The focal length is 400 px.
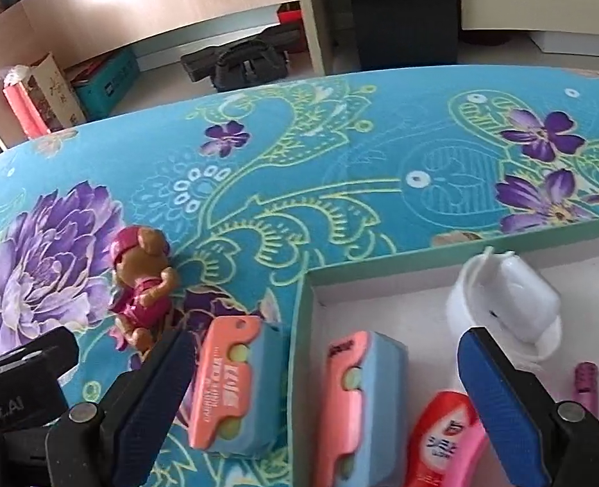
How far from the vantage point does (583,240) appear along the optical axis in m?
0.168

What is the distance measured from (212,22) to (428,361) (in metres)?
1.602

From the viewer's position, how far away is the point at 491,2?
924mm

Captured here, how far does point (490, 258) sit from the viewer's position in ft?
0.523

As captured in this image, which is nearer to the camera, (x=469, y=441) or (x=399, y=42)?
(x=469, y=441)

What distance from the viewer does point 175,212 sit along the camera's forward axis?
10.67 inches

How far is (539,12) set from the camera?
2.983 feet

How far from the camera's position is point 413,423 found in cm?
15.3

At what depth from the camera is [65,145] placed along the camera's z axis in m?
0.391

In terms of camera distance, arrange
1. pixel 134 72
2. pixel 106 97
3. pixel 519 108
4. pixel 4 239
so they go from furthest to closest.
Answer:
pixel 134 72
pixel 106 97
pixel 4 239
pixel 519 108

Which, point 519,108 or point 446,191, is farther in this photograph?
point 519,108

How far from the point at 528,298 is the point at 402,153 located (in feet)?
0.458

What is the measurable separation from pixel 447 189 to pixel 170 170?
210mm

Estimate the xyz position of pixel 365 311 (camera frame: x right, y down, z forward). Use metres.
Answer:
(0.033, 0.035, 0.195)

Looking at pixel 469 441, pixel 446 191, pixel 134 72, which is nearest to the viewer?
pixel 469 441

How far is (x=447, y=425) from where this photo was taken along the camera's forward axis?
133 millimetres

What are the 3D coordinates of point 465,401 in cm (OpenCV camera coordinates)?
(6.5, 6.4, 13.8)

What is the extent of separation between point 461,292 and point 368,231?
86 millimetres

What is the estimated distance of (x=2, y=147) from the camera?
114.1 centimetres

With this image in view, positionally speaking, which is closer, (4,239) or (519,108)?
(519,108)

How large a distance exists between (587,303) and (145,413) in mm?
201

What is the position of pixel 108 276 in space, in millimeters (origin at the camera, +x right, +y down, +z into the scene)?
(-134, 24, 252)

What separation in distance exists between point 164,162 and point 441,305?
24.3 cm
